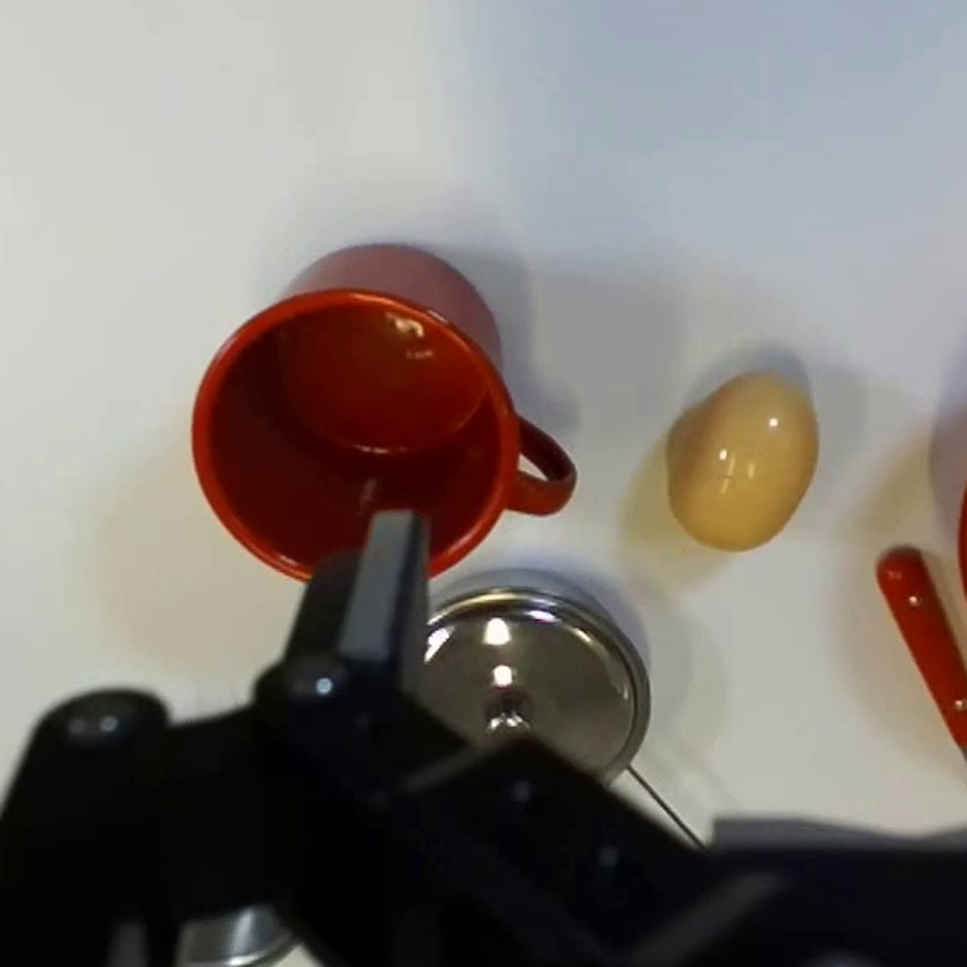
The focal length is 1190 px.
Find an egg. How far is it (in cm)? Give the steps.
Location: (746, 463)
Edge pixels: (670, 511), (816, 414)
Span in the image = sqrt((816 - 670)^2 + (511 - 414)^2) = 175 px
Physical span: about 5.8 cm
Distance from the camera = focal length * physical span / span in the image = 1190 * 5.8 / 175 = 39.4 cm
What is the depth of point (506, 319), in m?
0.405
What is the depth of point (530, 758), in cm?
9.8
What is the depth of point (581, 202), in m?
0.390
